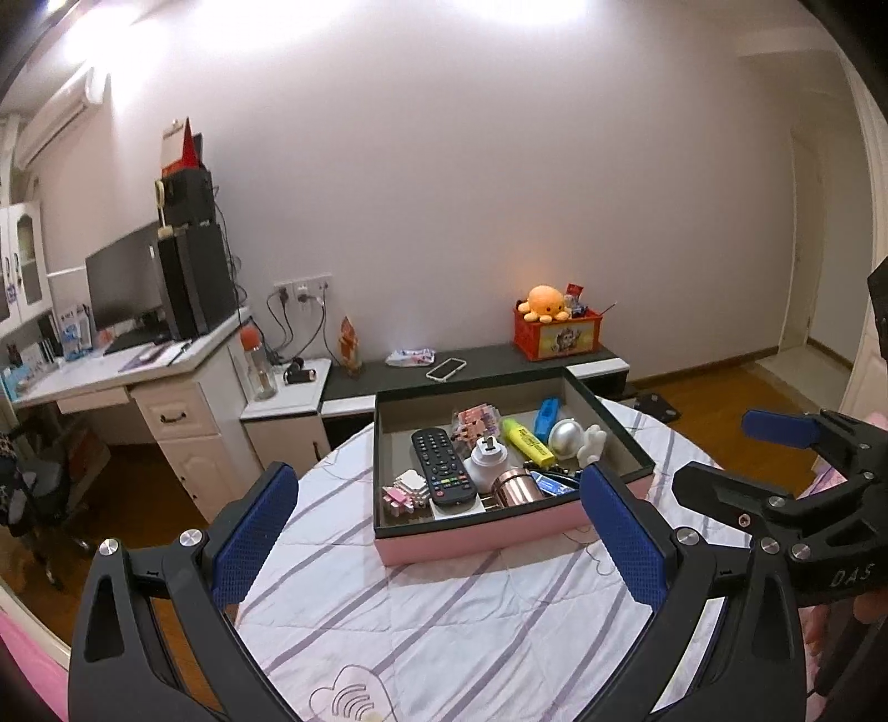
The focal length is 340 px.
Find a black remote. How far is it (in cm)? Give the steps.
Pixel: (442, 467)
Edge pixels: (422, 474), (462, 461)
Apparent size = sqrt((462 - 422)^2 + (474 - 461)^2) = 42 px
True size ≈ 4.5 cm
Depth = focal length * true size / apparent size = 340 * 4.5 / 42 = 36.4 cm
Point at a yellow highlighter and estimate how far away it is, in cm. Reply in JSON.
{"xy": [528, 442], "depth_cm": 39.3}
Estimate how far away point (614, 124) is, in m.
1.122
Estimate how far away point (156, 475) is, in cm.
134.8
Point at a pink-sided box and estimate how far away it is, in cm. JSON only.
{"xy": [483, 536], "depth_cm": 27.9}
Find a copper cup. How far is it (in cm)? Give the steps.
Pixel: (516, 486)
Edge pixels: (491, 492), (535, 482)
Apparent size = sqrt((535 - 491)^2 + (492 - 482)^2) = 45 px
True size ≈ 4.3 cm
Depth = focal length * true size / apparent size = 340 * 4.3 / 45 = 32.5 cm
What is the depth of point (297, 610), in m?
0.229
